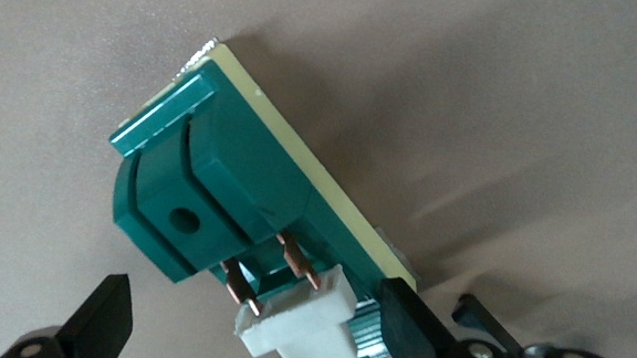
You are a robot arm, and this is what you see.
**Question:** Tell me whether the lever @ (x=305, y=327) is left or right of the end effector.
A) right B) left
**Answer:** A

